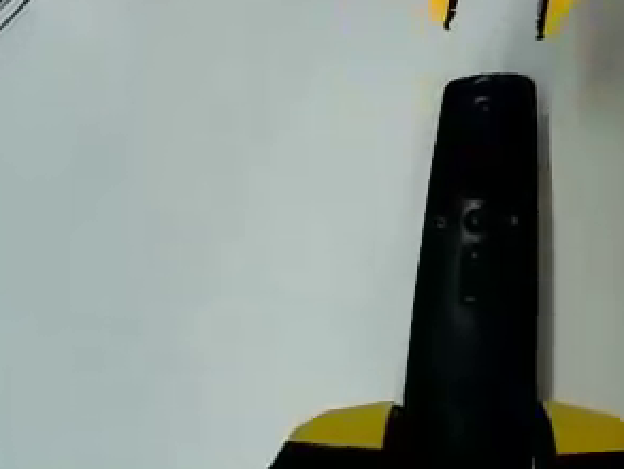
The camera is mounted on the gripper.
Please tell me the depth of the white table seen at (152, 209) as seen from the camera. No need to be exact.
22 cm
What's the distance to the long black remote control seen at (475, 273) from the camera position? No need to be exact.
14 cm
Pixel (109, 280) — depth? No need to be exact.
21 cm
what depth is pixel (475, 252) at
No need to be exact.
14 cm
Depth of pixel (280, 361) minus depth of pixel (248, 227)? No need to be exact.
-3 cm
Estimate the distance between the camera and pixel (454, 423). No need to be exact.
12 cm
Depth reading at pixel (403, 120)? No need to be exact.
19 cm
